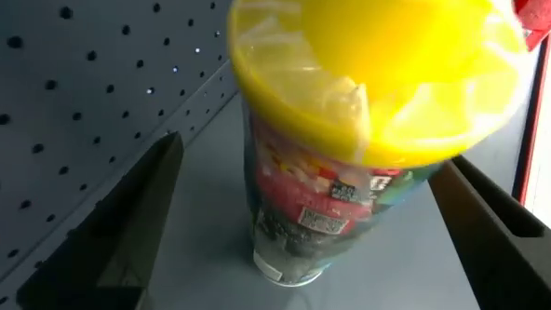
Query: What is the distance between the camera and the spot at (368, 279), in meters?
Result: About 0.241 m
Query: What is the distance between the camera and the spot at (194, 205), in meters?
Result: About 0.269 m
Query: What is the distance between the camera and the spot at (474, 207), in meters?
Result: About 0.090 m
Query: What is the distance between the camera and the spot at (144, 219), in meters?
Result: About 0.090 m
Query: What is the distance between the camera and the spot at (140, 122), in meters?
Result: About 0.234 m
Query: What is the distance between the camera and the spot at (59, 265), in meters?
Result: About 0.070 m
